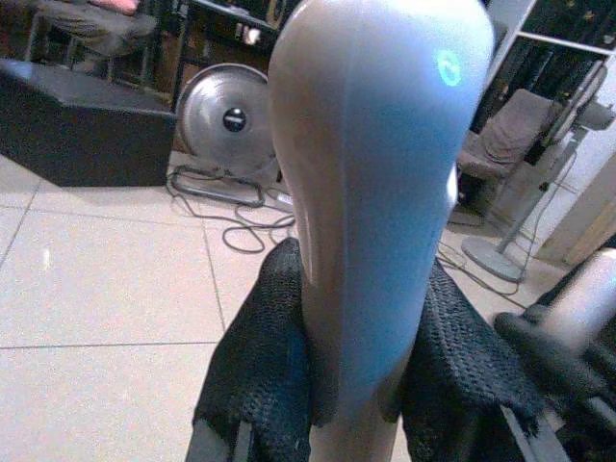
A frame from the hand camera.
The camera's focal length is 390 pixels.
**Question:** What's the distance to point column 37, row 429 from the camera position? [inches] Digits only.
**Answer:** 25.9

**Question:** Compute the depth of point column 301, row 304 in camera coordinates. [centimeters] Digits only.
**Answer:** 6.6

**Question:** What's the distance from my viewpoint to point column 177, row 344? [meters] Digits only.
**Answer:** 0.890

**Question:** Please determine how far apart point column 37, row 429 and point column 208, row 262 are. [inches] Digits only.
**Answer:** 22.9

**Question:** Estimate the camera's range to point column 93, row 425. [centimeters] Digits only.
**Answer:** 69.3

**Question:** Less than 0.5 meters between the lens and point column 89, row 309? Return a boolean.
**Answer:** False

